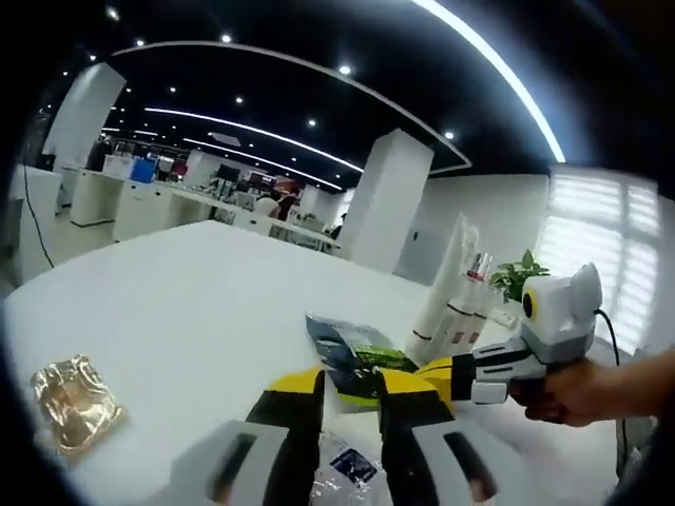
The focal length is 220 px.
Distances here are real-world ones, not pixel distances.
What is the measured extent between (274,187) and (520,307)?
196.04 inches

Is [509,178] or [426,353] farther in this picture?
[509,178]

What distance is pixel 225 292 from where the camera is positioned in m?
0.238

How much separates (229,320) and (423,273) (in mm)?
3412

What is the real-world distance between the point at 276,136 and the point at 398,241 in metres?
3.578

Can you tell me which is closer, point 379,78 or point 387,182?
point 379,78

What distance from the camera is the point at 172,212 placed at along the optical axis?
1.786 metres

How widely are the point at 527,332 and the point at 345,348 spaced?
187 mm

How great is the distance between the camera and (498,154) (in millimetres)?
2234

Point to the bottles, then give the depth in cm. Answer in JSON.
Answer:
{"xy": [454, 300], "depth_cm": 23.5}

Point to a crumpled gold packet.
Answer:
[75, 395]

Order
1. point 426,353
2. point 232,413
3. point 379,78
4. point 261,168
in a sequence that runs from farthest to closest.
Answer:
point 261,168, point 379,78, point 426,353, point 232,413

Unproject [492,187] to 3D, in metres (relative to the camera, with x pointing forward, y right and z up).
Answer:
(2.556, 2.069, 1.151)

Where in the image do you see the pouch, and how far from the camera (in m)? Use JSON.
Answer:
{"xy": [354, 354], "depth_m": 0.213}

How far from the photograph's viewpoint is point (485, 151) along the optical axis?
2.333 metres

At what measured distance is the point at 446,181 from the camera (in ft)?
11.252

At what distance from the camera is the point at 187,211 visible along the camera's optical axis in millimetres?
2186

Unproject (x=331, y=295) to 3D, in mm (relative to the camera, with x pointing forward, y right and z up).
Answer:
(397, -28, -50)

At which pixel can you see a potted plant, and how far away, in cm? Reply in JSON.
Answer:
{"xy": [517, 279], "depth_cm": 83.7}

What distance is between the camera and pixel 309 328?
23.7cm

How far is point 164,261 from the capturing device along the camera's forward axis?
22.9cm
